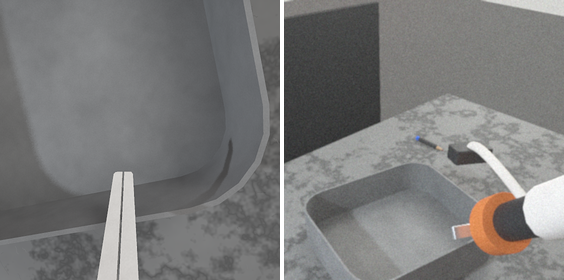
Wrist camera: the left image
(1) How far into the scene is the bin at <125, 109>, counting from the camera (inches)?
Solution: The camera is 7.0 in from the bin at <125, 109>.
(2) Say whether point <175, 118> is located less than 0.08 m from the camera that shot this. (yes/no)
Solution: No.
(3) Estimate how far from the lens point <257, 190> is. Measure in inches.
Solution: Roughly 6.9 in from the viewpoint.
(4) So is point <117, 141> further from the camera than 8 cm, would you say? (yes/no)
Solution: Yes.
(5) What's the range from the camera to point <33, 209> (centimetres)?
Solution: It's about 17.9 cm away.
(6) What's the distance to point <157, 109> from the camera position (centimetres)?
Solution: The depth is 17.6 cm.
